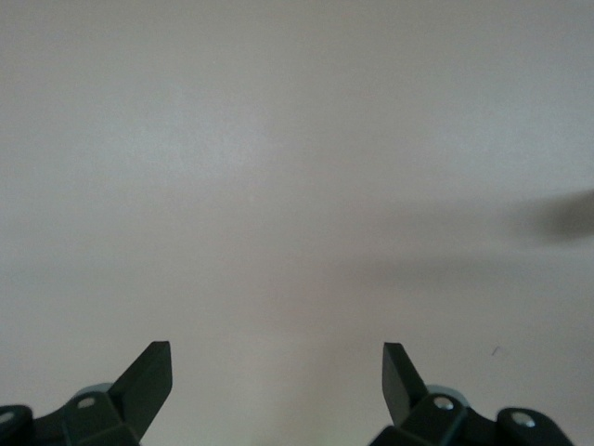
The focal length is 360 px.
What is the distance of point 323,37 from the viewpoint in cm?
55.7

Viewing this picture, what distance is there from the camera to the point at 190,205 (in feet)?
1.978

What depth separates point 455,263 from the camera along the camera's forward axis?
601 mm

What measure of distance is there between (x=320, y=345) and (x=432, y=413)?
0.551 metres

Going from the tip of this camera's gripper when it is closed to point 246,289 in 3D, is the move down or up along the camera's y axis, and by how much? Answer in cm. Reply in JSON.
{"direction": "down", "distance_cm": 4.5}

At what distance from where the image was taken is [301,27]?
556 mm

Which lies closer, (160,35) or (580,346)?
(160,35)

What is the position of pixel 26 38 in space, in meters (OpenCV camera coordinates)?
(-0.437, -0.301, 0.572)

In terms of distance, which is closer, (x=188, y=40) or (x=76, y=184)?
(x=188, y=40)

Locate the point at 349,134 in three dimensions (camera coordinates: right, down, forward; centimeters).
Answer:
(7.9, -14.9, 57.7)

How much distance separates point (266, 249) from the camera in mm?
609

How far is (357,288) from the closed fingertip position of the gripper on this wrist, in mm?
464

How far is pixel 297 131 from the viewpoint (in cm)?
57.9

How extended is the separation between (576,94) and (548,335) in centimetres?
39.8

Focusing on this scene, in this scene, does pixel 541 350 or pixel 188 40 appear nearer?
pixel 188 40

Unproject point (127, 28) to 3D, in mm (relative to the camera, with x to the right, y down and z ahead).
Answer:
(-273, -315, 565)

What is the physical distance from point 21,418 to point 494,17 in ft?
2.266

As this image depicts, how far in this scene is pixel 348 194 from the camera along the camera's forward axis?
0.591 meters

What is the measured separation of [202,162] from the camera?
591mm

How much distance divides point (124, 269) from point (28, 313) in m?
0.202

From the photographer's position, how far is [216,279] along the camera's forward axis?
62.0 centimetres

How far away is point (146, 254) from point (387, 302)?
42.3 cm

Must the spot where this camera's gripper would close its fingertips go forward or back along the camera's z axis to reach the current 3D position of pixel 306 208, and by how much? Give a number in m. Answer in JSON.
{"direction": "forward", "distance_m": 0.432}

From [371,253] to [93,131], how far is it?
504 mm

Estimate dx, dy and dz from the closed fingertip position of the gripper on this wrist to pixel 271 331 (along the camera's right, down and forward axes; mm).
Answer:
(-39, 120, 466)
